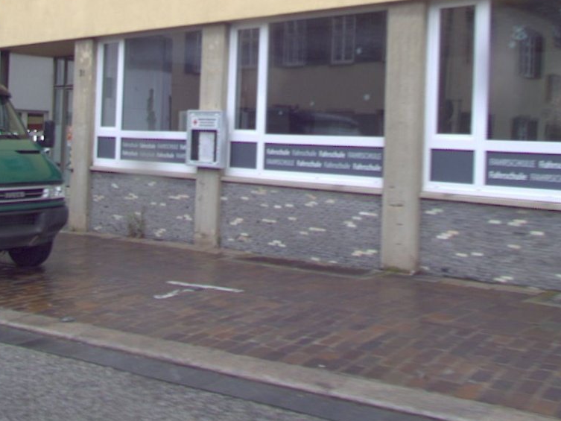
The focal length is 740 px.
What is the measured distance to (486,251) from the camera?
795 centimetres

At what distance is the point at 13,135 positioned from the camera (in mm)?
8253

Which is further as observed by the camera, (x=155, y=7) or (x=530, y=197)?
(x=155, y=7)

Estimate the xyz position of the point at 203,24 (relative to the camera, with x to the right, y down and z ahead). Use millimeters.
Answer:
(-1106, -2560, 10336)

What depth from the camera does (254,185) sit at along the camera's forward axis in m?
9.96

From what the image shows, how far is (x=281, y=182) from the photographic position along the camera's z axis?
9.60 meters

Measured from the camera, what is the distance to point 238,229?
33.3 ft

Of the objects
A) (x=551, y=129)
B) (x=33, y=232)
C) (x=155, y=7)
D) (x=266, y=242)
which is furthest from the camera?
(x=551, y=129)

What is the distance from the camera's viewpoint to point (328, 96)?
16.9 m

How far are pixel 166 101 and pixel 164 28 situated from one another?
2892 millimetres

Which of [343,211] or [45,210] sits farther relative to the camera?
[343,211]

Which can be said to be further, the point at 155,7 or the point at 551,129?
the point at 551,129

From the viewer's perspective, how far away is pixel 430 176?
8.41 m

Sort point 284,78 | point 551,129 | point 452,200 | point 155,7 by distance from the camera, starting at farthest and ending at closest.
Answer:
point 284,78
point 551,129
point 155,7
point 452,200

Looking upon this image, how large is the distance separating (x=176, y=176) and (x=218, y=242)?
123cm

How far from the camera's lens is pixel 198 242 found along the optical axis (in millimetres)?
10564

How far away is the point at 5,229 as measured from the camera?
7.38m

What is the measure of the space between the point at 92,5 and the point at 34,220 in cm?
542

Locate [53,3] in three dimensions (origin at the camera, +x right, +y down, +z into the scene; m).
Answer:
(-4.01, -3.54, 12.59)

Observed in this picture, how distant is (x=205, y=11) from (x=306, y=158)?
8.49 ft

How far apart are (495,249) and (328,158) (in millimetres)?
2365

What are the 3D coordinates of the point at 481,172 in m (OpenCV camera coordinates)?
(2.10, -0.40, 8.00)

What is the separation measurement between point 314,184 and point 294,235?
28.3 inches
